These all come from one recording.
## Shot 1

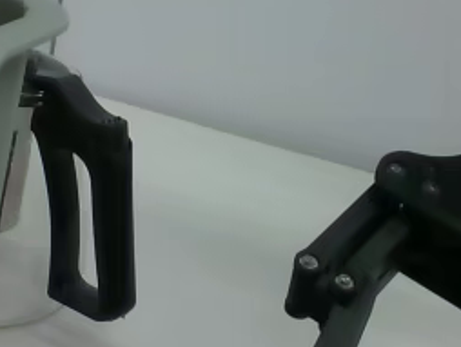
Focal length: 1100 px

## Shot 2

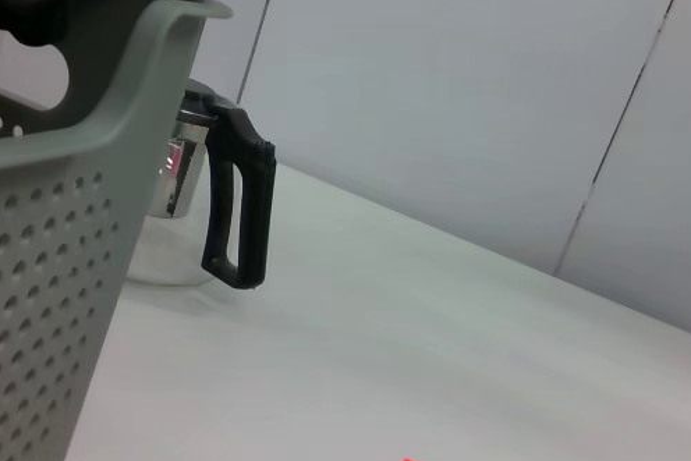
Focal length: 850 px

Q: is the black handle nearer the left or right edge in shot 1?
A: left
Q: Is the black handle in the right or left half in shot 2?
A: left
